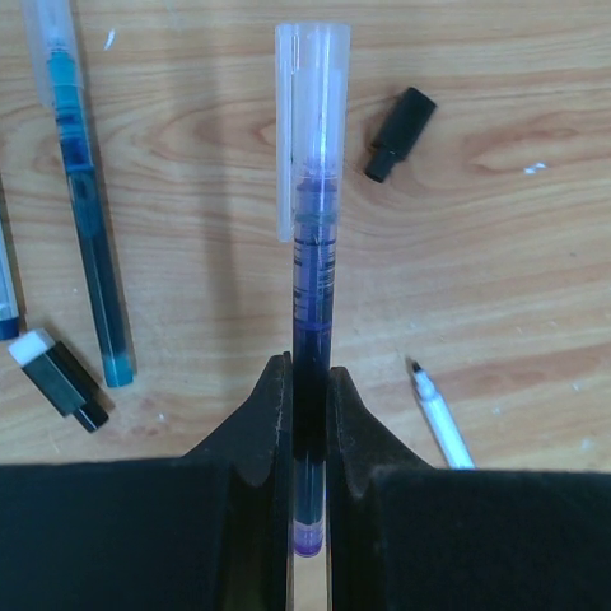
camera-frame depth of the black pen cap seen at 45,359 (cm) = 16.9
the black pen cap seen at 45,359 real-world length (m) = 0.041
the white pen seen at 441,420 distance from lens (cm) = 20.4
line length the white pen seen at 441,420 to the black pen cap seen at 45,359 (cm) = 15.1
